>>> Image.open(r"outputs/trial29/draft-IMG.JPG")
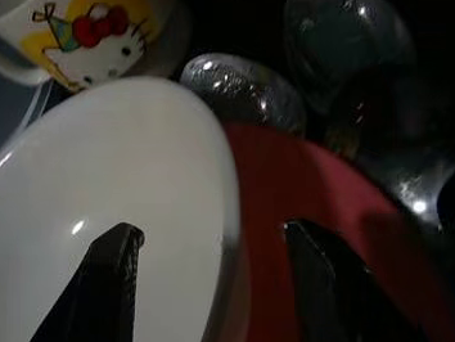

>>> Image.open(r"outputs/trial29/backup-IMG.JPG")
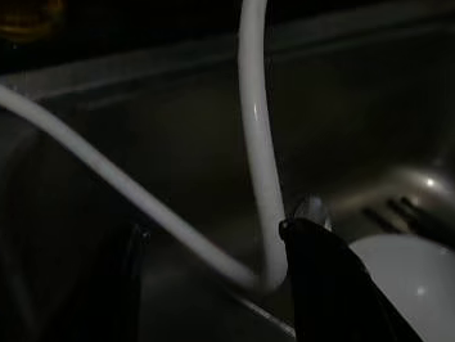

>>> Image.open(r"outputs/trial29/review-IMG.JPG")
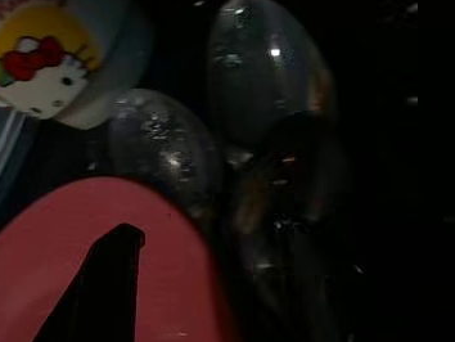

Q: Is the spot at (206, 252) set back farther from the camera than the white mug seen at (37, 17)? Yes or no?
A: No
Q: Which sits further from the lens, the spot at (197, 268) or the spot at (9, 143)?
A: My answer is the spot at (9, 143).
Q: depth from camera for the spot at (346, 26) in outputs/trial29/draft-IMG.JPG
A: Close to 19.5 centimetres.
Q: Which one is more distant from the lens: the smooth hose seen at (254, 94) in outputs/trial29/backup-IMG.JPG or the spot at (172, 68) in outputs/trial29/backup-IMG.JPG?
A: the spot at (172, 68) in outputs/trial29/backup-IMG.JPG
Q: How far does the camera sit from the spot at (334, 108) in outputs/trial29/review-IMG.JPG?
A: I'd estimate 13.8 centimetres.
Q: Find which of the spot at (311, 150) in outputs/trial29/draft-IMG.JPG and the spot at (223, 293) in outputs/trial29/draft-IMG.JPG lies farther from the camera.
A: The spot at (311, 150) in outputs/trial29/draft-IMG.JPG is the farther one.
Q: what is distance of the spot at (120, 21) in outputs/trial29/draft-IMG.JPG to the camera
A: The depth is 23.9 centimetres.
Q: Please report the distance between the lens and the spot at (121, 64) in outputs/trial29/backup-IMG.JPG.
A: About 33.4 centimetres.
